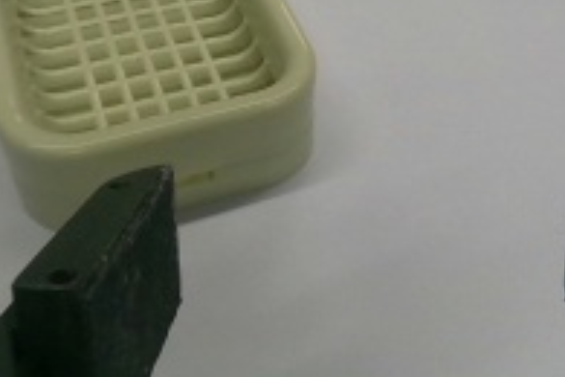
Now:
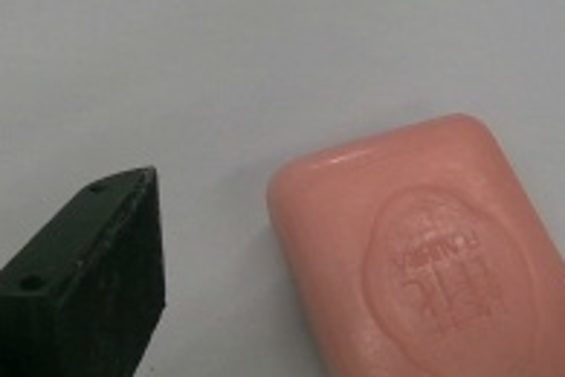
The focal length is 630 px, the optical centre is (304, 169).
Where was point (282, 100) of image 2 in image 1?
out of view
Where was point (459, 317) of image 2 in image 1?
out of view
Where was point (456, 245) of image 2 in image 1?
out of view
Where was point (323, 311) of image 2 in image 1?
out of view
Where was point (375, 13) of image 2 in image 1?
out of view
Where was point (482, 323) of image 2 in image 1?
out of view
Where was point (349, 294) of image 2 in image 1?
out of view
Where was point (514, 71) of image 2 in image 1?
out of view
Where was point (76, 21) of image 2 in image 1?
out of view
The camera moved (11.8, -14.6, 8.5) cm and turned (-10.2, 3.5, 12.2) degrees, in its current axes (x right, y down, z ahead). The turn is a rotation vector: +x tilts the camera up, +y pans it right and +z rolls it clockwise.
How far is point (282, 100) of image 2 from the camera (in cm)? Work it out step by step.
Match in image 1: out of view, so can't triangulate
Depth by eye ≈ 17.2 cm
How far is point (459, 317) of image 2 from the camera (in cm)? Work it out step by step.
Match in image 1: out of view, so can't triangulate
Depth by eye ≈ 11.7 cm
